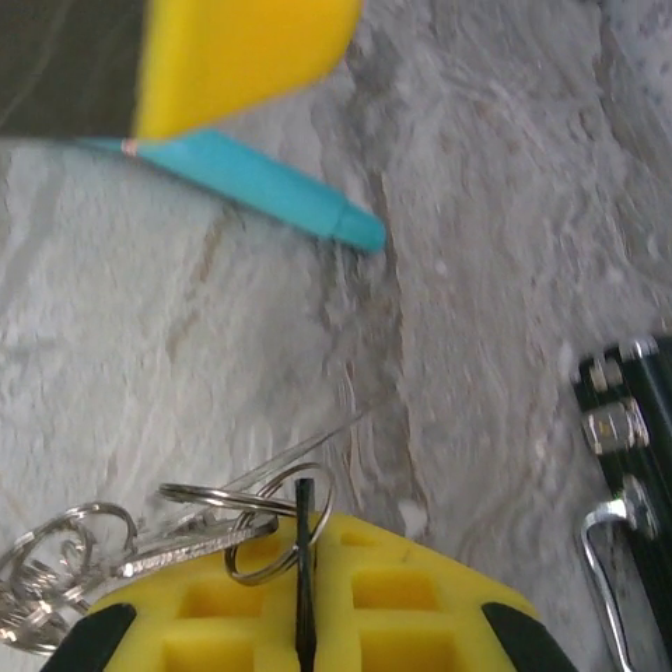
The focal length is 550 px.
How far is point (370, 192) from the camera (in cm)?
40.3
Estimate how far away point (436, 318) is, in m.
0.375
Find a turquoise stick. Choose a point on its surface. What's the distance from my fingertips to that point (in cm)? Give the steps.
Where the fingertips would meet: at (307, 543), depth ~ 9.3 cm
Turquoise stick: at (258, 182), depth ~ 33.7 cm
Ahead = object depth - fingertip depth = 33.7 - 9.3 = 24.4 cm
Right of the fingertips ~ -2.8 cm
Down from the fingertips ~ -13.0 cm
Total distance = sqrt(ahead**2 + right**2 + down**2) = sqrt(24.4**2 + (-2.8)**2 + (-13.0)**2) = 27.8 cm
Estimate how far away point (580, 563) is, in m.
0.334
